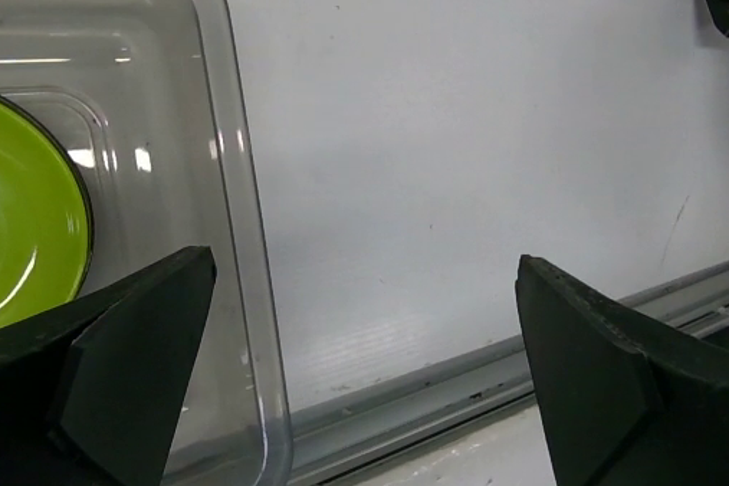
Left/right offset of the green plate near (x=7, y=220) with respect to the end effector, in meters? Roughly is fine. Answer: Best guess: 0.18 meters left.
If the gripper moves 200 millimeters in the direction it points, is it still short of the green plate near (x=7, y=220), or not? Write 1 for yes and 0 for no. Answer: 0
